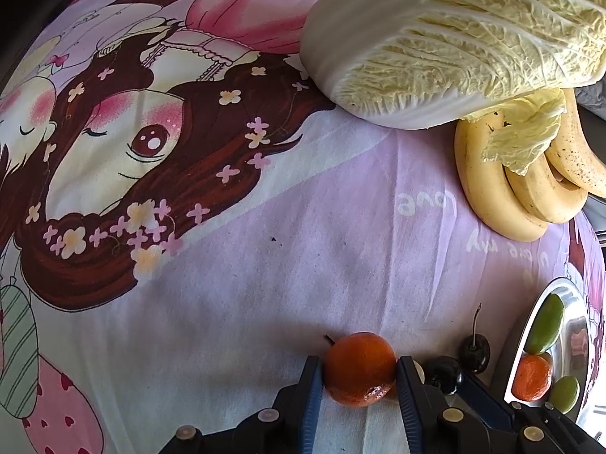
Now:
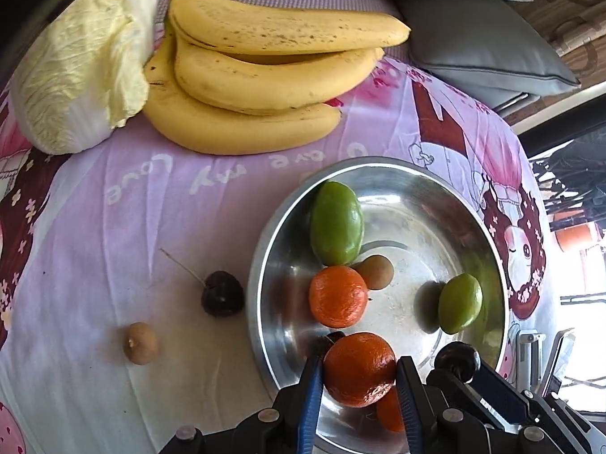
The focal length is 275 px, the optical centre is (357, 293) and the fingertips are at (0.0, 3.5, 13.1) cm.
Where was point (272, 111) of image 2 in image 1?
[541, 217]
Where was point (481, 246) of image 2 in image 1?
[583, 358]
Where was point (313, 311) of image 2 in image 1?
[516, 386]
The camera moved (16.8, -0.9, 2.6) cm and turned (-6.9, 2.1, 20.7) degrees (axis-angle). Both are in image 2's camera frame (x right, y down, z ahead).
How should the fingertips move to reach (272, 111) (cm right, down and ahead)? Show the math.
In image 1: (541, 217)
Lens distortion: too large to triangulate
Depth by eye: about 15.1 cm
Right of the camera: about -5.8 cm
Down from the camera: about -12.4 cm
From the fingertips = (right, down, depth) - fingertips = (-5.8, -12.4, 15.1) - (0.0, 3.5, 13.1) = (-5.8, -15.9, 2.0) cm
Would closing now pinch that exact spot? no
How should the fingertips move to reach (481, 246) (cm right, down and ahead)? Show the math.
In image 1: (583, 358)
Lens distortion: too large to triangulate
Depth by eye: about 24.8 cm
Right of the camera: about 12.2 cm
Down from the camera: about -4.7 cm
From the fingertips = (right, down, depth) - fingertips = (12.2, -4.7, 24.8) - (0.0, 3.5, 13.1) = (12.2, -8.2, 11.7) cm
Would closing now pinch that exact spot? no
